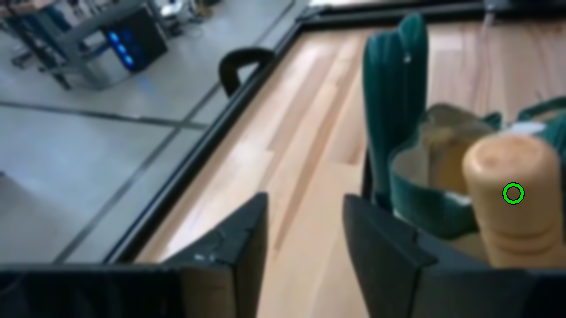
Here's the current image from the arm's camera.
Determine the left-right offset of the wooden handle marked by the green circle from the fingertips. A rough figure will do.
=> right by 0.04 m
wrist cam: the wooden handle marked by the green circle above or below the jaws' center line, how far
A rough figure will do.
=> up by 0.03 m
